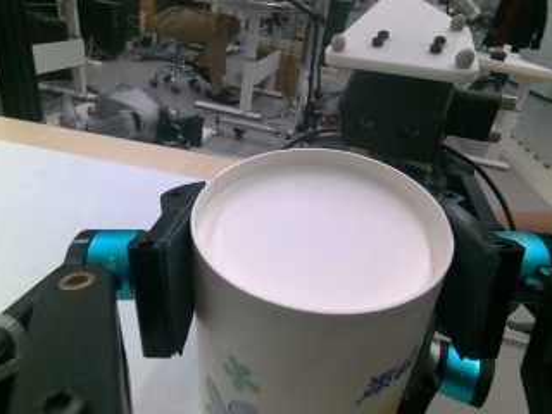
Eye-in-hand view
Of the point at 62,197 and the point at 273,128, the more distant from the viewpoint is the point at 273,128.
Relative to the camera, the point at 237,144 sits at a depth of 86.7 inches.
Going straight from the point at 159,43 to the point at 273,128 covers 97.9 inches.
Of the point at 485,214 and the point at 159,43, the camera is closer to the point at 485,214.
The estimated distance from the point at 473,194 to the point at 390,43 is 2.7 inches.
